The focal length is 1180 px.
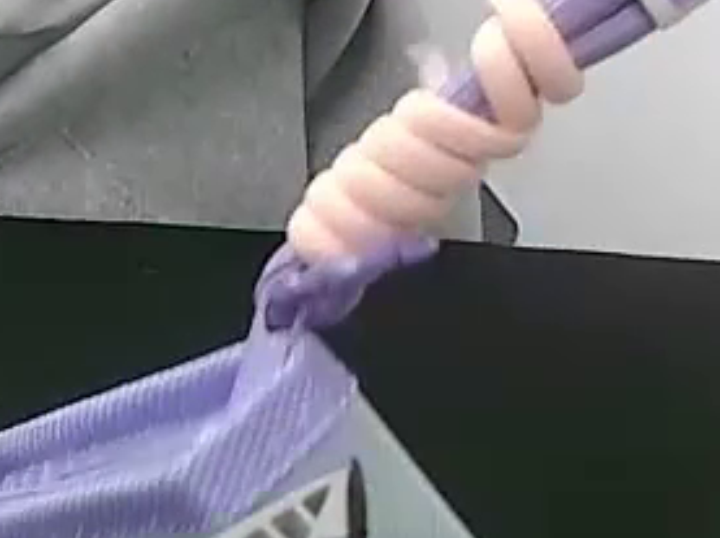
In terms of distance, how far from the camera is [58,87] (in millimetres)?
586

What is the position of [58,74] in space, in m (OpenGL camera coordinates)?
(-0.148, 0.096, -0.585)

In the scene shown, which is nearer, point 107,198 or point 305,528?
point 305,528

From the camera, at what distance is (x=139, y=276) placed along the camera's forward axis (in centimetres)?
52.7

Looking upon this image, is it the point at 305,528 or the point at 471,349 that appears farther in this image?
the point at 471,349

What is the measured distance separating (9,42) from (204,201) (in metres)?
0.125

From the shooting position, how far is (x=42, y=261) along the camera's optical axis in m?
0.519

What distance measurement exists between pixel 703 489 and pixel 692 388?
0.070 meters

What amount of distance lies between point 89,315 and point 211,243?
0.081 meters

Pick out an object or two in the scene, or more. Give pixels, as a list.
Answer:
- pink coil (398, 162)

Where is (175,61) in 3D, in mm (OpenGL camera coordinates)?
(-95, 107, -609)

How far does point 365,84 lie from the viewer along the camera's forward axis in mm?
710

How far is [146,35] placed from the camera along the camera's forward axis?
0.595m

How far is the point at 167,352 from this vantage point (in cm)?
49.4

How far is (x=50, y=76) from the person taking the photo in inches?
23.03

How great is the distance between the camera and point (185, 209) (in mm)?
624

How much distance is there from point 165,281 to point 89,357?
0.062m
